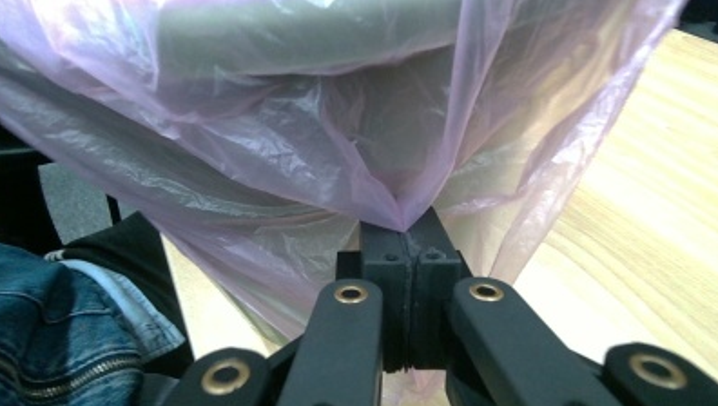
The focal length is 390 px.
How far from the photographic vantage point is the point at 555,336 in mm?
60

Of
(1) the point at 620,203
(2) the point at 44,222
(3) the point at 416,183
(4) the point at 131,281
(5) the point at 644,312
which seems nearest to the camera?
(3) the point at 416,183

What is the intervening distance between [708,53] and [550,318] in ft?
1.31

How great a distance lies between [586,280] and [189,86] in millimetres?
255

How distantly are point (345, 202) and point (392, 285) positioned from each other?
2.4cm

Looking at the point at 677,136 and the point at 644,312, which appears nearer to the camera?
the point at 644,312

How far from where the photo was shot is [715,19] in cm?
179.0

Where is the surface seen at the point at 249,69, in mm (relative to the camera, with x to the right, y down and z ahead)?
(-22, -26, 77)

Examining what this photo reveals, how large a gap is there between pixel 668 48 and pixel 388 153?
50.5 cm

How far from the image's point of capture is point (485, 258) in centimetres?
15.9

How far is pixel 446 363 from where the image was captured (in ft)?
0.26

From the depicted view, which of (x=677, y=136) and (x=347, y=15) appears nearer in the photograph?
(x=347, y=15)

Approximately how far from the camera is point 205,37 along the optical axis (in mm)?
73

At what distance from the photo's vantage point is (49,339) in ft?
0.84

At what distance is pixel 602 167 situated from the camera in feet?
1.03

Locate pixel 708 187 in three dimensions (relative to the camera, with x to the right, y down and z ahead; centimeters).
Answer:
(26.2, -1.2, 29.3)

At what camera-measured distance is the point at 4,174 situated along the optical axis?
0.38 metres
